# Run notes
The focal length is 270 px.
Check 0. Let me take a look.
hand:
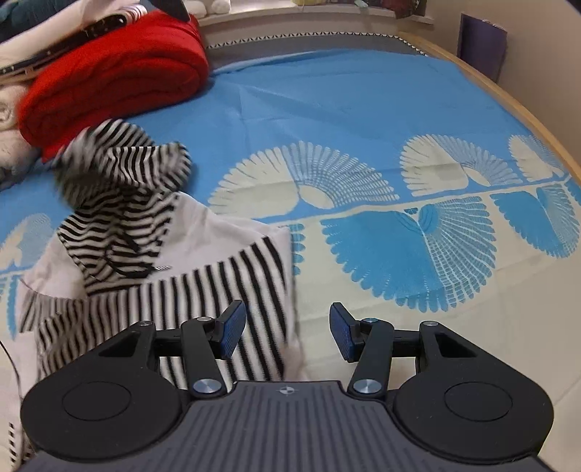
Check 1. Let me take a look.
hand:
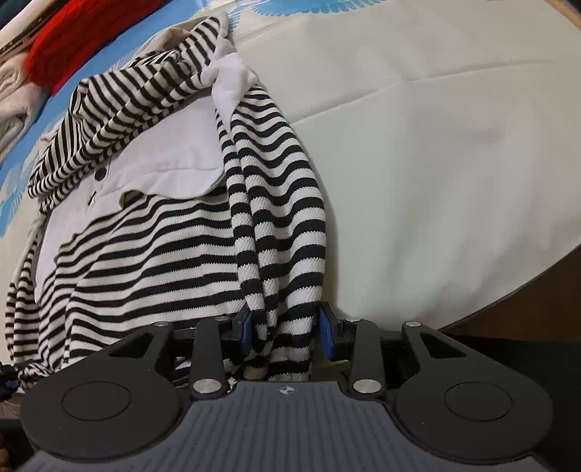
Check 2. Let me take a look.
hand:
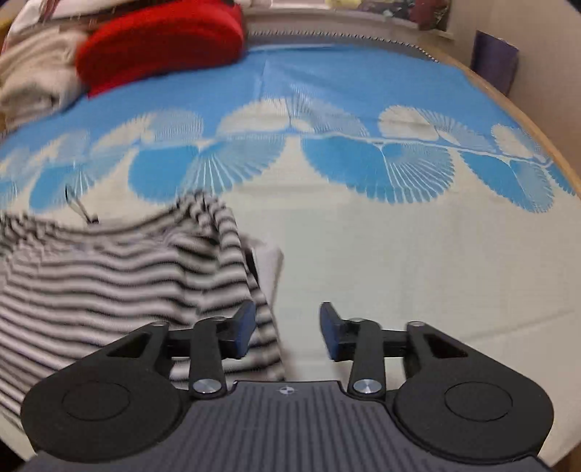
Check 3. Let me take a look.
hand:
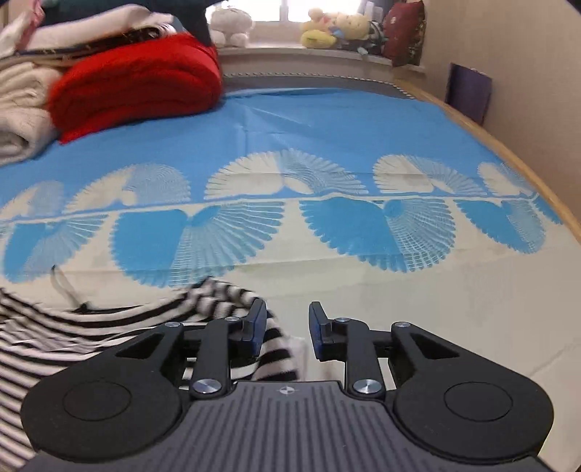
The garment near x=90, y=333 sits 22.7 centimeters from the camera.
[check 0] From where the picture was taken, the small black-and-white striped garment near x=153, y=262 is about 32.2 centimeters away.
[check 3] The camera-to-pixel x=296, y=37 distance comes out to 131.6 centimeters.
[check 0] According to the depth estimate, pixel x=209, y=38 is 82.0 centimeters from the camera.
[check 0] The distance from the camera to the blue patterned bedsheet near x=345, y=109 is 49.6 centimeters.
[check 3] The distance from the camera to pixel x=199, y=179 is 45.4 centimeters.
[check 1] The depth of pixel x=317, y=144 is 20.7 centimeters.
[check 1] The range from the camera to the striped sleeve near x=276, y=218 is 15.4 centimeters.
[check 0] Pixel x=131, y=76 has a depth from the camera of 46.9 centimeters.
